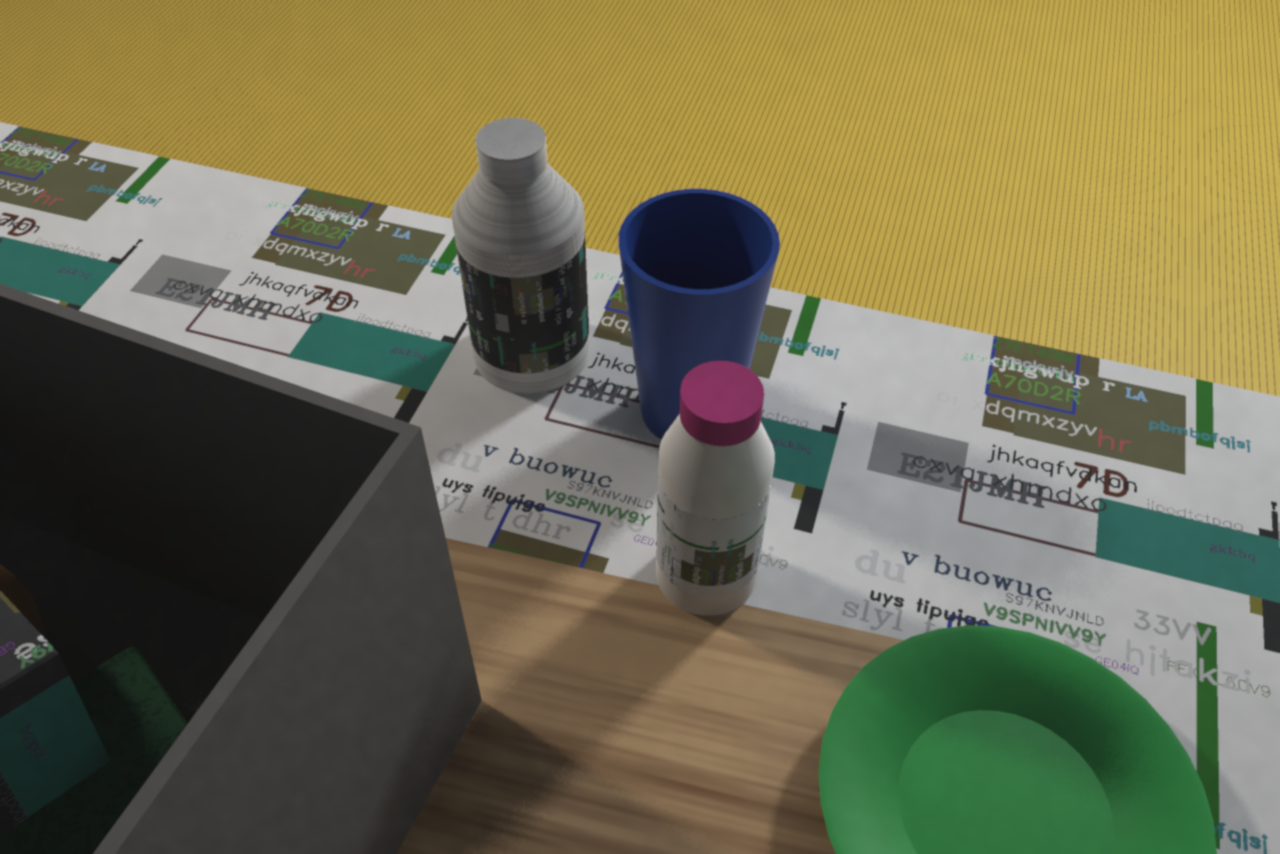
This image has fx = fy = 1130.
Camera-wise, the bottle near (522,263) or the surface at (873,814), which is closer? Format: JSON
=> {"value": "surface at (873,814)"}
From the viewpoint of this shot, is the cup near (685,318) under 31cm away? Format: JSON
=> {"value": false}
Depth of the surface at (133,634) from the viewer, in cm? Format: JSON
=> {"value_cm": 47.0}
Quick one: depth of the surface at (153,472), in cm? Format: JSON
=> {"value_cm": 41.1}
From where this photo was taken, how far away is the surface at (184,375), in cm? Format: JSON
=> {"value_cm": 34.9}
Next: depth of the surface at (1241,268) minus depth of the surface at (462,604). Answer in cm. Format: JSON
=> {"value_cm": 104.4}
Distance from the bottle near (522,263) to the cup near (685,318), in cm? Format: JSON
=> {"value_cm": 8.3}
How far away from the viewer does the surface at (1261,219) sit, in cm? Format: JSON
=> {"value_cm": 159.4}
